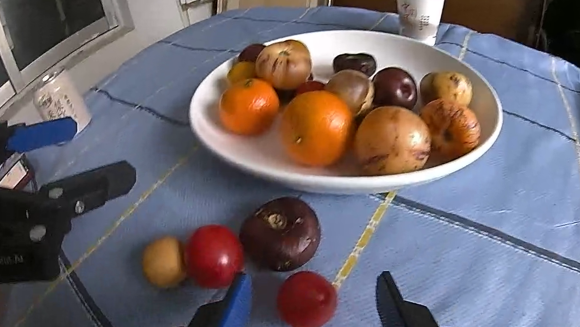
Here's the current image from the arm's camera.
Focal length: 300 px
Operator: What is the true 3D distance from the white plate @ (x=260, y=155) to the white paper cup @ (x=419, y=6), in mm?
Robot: Around 310 mm.
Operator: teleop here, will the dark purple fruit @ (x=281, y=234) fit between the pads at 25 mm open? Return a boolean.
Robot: False
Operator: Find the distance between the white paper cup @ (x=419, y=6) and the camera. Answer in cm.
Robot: Around 31.8 cm.
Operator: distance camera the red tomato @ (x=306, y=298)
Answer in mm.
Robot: Around 124 mm.
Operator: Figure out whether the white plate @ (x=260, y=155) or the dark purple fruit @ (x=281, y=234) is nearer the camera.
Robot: The dark purple fruit.
